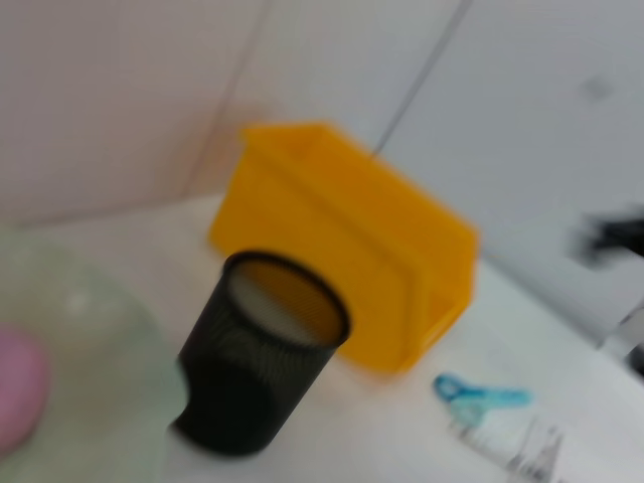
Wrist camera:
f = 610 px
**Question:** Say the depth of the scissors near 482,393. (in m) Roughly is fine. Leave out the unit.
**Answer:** 0.54

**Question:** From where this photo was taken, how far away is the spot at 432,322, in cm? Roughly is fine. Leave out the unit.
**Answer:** 48

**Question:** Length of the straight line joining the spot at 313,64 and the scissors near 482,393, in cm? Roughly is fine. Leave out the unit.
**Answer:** 34

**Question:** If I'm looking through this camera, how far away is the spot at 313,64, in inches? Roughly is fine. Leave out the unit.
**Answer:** 23

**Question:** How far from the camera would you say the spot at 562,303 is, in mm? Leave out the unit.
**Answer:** 822

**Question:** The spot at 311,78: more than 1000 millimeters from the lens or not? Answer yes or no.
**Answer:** no

